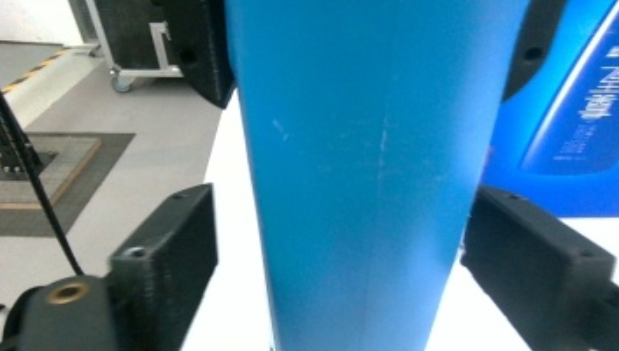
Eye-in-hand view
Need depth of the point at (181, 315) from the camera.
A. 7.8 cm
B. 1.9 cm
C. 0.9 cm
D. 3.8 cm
A

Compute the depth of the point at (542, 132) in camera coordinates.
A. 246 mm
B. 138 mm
A

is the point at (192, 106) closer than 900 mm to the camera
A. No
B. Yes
A

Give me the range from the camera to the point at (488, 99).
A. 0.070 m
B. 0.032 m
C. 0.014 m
A

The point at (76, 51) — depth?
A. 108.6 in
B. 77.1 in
A

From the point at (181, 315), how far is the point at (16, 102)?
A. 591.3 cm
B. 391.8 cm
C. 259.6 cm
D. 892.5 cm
C

